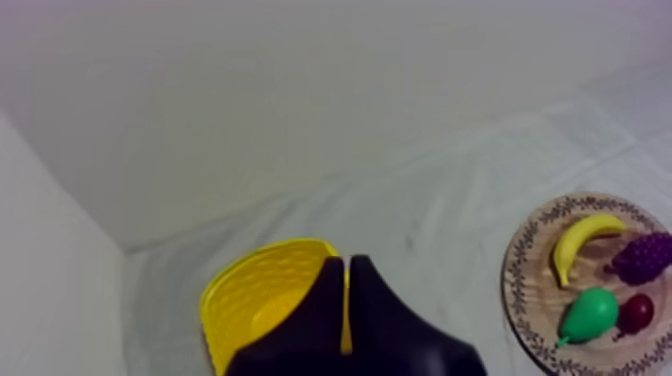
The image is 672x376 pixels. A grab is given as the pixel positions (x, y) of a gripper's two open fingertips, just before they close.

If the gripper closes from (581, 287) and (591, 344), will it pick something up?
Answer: Yes

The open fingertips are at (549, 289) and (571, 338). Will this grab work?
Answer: No

